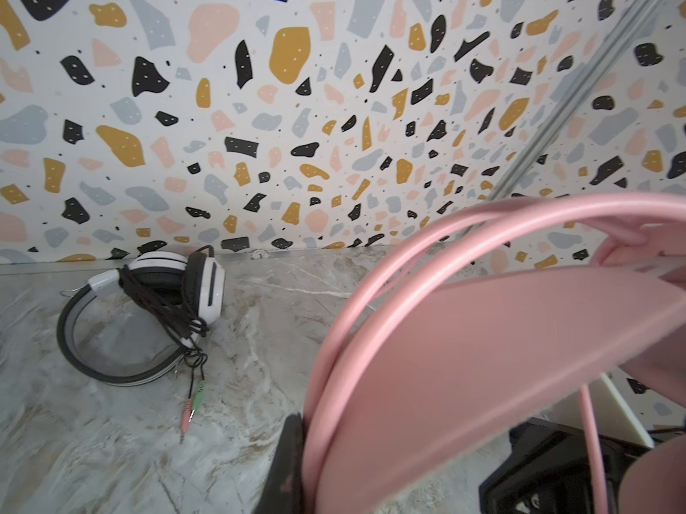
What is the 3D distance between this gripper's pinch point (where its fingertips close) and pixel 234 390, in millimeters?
352

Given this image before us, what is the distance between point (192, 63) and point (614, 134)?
792mm

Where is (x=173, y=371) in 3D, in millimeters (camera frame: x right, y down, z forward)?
(-236, 149, 375)

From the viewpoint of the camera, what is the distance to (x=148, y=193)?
430 millimetres

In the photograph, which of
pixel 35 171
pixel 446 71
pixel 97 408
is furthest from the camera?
pixel 446 71

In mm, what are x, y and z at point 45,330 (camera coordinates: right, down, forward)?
(-400, 91, 348)

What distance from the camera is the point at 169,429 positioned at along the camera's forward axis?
1.083 ft

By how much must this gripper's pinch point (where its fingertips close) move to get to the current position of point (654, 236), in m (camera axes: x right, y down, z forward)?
(0.102, -0.061, 0.005)

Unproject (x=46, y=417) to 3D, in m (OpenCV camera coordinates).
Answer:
(-0.340, 0.171, 0.292)

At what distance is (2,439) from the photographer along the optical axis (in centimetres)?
26.7

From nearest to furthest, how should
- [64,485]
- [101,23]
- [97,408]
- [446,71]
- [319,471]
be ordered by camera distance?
[319,471] → [64,485] → [101,23] → [97,408] → [446,71]

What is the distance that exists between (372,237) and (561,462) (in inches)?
23.44

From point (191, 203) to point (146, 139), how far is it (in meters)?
0.113

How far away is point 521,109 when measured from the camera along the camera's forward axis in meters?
0.664

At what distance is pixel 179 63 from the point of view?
1.137ft

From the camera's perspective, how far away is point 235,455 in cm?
33.9

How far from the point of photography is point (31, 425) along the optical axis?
283 mm

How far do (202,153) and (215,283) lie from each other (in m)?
0.189

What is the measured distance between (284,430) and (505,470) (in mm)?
179

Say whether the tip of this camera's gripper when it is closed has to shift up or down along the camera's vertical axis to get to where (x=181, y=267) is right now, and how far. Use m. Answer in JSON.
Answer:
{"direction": "up", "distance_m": 0.041}

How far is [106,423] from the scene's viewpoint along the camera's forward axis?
0.310m

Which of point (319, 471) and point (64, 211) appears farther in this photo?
point (64, 211)

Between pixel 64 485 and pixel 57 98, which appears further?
pixel 57 98

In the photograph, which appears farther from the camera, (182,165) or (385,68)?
(385,68)

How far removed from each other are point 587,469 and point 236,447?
34.2 centimetres

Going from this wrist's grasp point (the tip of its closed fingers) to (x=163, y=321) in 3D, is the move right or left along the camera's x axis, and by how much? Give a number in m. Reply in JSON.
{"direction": "left", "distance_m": 0.225}

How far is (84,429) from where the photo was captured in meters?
0.299
